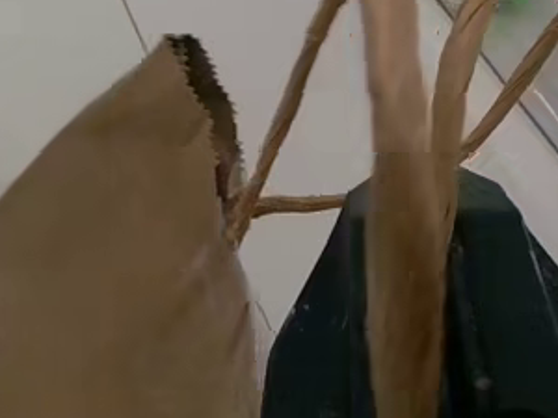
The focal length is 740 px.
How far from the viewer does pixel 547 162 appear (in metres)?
0.41

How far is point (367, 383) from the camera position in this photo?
0.06m

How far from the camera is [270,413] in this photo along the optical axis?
0.209ft

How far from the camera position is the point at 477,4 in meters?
0.07

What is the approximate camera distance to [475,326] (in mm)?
63
